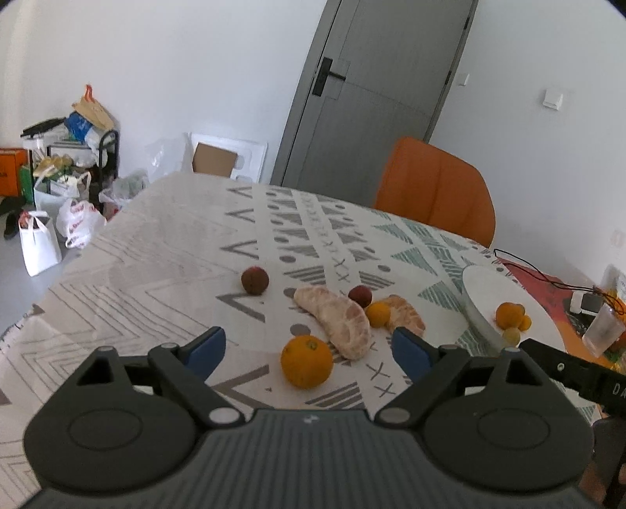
Say the depth of the small yellow fruit near column 377, row 314. Answer: 27.3 cm
If I'm looking through this camera, how far away is the grey door near column 367, row 98? Answer: 147.5 cm
I need to know which is nearer the camera, the orange chair near column 434, row 188 or the point at column 472, row 105. Answer: the orange chair near column 434, row 188
Check which of the point at column 180, row 180 and the point at column 512, row 243 is farther from the camera. Answer: the point at column 512, row 243
